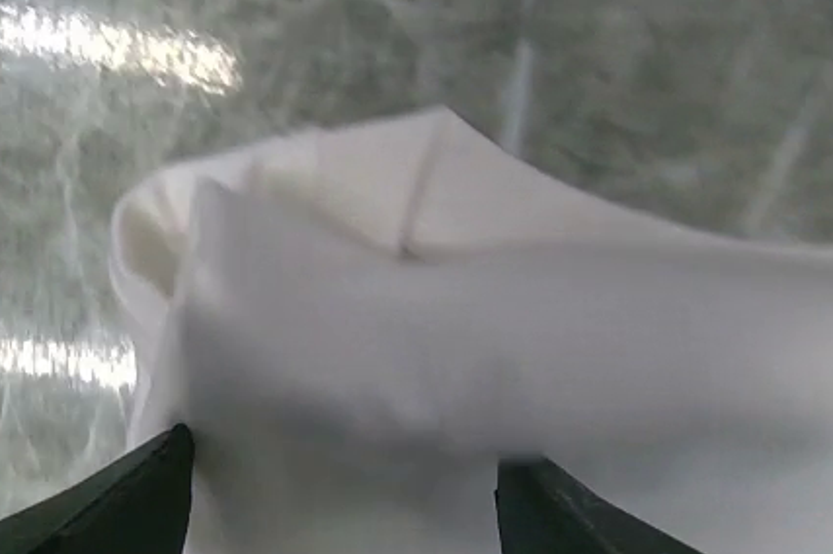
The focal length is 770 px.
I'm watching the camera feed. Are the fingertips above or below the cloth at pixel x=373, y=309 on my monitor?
below
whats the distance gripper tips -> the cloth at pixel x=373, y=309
29 millimeters
